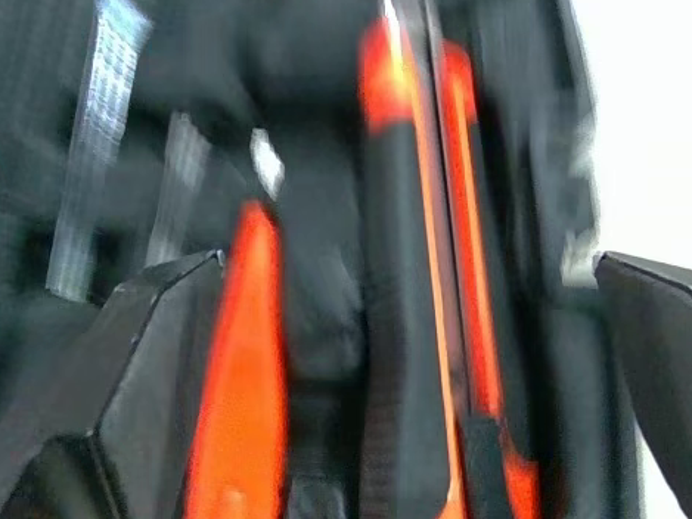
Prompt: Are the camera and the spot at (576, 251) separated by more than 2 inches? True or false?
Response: true

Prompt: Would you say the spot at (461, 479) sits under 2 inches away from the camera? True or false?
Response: false

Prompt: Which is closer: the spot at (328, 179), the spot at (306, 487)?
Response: the spot at (306, 487)

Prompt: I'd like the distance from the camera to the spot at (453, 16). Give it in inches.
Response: 6.3 inches

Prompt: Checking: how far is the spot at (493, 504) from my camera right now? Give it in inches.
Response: 4.1 inches

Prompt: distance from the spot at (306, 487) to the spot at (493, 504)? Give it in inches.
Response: 1.5 inches

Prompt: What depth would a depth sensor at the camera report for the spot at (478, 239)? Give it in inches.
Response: 5.1 inches

